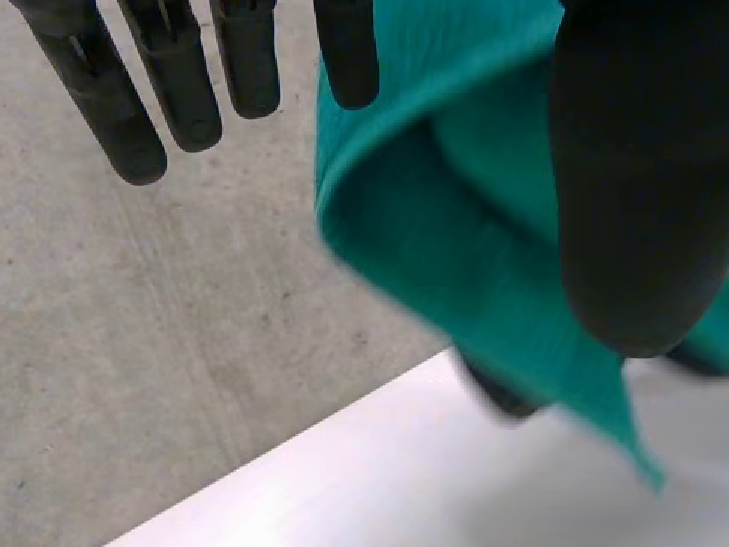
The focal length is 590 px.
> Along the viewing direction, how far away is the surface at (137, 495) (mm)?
Approximately 650 mm.
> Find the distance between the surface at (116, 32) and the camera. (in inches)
Its depth is about 26.0 in.
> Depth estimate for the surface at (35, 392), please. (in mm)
Close to 604 mm.
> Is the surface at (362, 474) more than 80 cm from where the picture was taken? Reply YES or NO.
NO.
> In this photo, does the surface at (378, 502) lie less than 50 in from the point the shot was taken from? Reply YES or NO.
YES.
